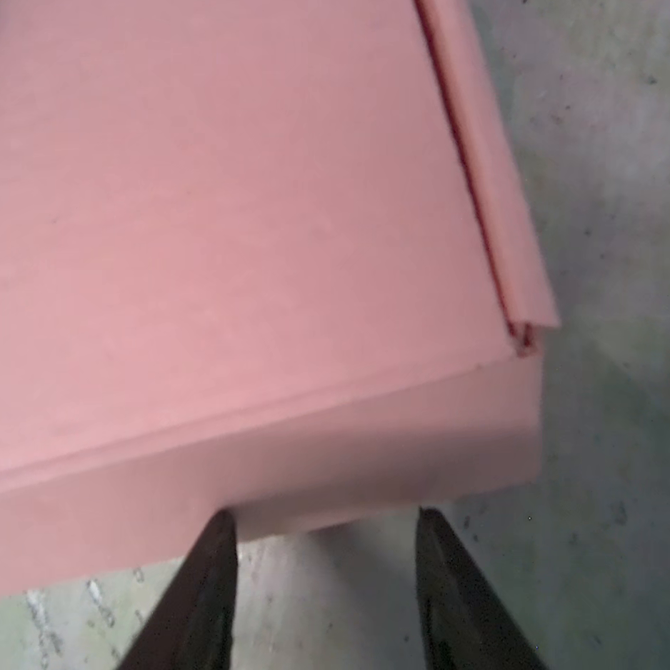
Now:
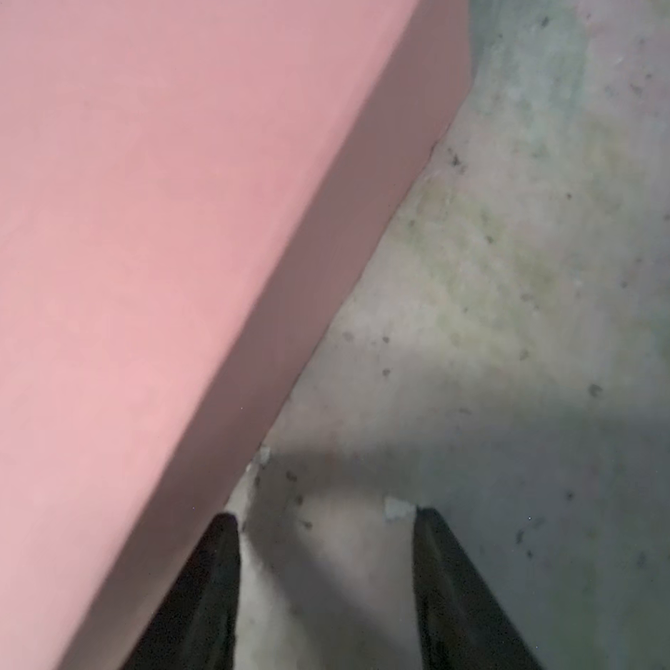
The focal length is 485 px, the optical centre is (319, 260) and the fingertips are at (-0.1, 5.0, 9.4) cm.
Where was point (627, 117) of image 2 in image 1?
[550, 145]
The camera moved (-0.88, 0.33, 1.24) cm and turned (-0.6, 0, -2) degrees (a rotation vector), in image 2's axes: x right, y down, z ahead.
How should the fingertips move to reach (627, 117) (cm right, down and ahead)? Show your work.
Same point in image 1: (550, 145)
Lens distortion: small
Without the rotation = (550, 145) rotated by (0.6, 0, 2) degrees = (555, 148)
Disparity in x = 555 - 627 = -72 px
Pixels from centre = 555 - 319 = 236 px
Depth = (focal length × move right - pixels from centre × move ahead) / disparity = (485 × (-0.88) - 236 × 1.24) / (-72) = (-426.8 - 292.64) / (-72) = -719.44 / (-72) = 10.0 cm
Right of the camera ≈ 6.3 cm
Down from the camera ≈ -2.8 cm
From the fingertips = (right, down, depth) - fingertips = (6.3, -2.8, 10.0) - (-0.1, 5.0, 9.4) = (6.4, -7.8, 0.6) cm
Would the fingertips close on that exact spot? no
